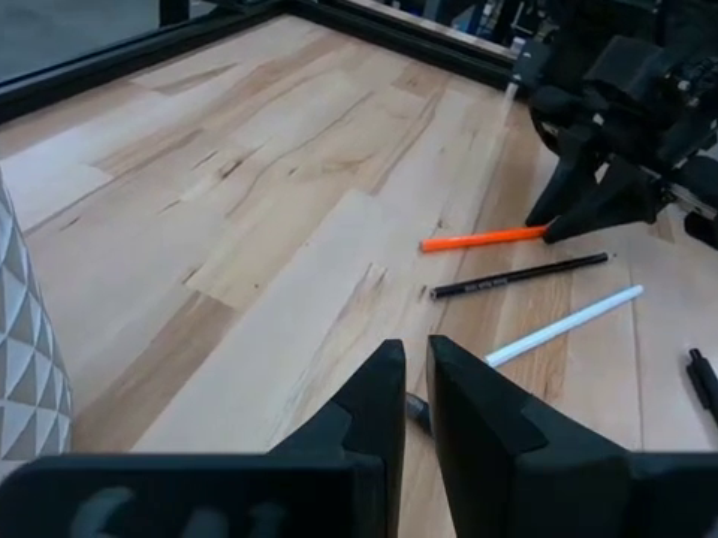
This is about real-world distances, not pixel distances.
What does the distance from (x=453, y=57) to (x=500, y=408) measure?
2.017ft

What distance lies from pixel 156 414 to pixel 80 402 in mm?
32

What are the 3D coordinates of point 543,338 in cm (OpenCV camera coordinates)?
(11.1, 4.2, 28.9)

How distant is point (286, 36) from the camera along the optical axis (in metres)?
0.58

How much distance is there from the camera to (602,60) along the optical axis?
0.32 meters

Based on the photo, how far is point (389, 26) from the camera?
0.65 meters

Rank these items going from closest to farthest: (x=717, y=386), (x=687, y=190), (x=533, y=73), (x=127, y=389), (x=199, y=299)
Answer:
(x=127, y=389)
(x=199, y=299)
(x=717, y=386)
(x=687, y=190)
(x=533, y=73)

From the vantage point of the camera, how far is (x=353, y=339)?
262 millimetres

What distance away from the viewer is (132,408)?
20.9cm

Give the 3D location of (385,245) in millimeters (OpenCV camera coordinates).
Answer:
(18, -16, 327)

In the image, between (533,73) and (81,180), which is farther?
(533,73)

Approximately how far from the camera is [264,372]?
0.24 m

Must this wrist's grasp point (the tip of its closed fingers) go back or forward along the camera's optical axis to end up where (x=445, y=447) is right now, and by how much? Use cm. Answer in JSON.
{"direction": "back", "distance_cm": 2.2}

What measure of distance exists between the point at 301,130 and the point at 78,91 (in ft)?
0.58

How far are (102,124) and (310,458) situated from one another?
0.40 m

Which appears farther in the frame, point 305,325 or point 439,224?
point 439,224

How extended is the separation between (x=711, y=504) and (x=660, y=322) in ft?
1.14

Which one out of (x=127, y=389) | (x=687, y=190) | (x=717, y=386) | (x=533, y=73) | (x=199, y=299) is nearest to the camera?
(x=127, y=389)

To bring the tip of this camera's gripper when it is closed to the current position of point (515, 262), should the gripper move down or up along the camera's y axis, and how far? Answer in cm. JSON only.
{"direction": "up", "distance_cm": 2.5}

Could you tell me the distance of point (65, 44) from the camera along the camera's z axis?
224.5 cm

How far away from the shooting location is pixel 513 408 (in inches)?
2.74

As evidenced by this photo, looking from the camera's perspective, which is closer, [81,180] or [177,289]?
[177,289]

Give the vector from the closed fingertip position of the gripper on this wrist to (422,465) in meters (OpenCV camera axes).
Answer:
(0.017, 0.069, 0.108)

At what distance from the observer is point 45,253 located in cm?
26.2

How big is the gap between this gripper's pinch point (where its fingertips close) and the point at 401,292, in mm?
190

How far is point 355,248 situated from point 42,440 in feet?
0.67

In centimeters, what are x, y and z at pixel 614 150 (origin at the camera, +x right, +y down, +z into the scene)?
(18.8, -8.8, 35.2)
